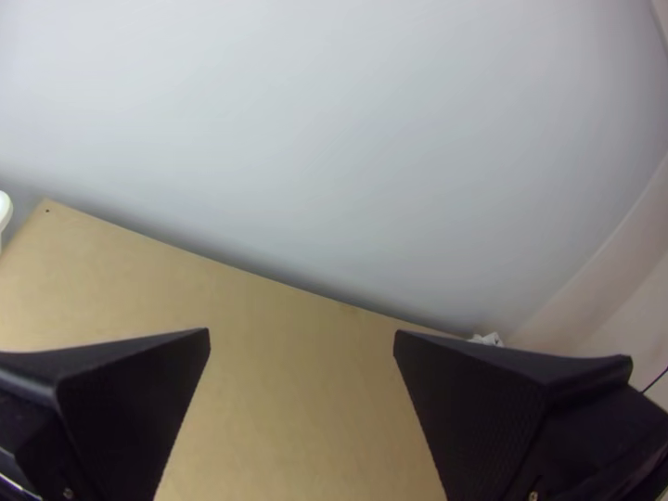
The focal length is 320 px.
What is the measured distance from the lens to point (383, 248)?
709 millimetres

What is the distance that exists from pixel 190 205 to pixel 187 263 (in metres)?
0.14

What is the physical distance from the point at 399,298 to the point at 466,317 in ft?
1.01

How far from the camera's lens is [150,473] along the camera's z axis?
56mm

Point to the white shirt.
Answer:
[487,340]

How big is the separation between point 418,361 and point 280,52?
479 mm

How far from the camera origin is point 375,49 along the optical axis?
17.16 inches

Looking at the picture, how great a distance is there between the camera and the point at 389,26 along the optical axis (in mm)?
412

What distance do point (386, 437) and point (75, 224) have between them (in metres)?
0.59

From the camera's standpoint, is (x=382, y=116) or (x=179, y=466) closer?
(x=179, y=466)

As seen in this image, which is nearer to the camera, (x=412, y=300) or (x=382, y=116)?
(x=382, y=116)

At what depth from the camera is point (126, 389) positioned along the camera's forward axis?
2.09 inches

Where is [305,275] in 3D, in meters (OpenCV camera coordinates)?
(-0.064, 0.056, 0.722)

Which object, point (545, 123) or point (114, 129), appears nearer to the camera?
point (114, 129)

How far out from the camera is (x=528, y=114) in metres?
0.54

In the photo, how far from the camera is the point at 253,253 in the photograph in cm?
65.7

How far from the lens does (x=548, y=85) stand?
0.50m

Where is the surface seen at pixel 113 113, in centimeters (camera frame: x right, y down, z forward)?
(-36.6, -23.8, 41.3)
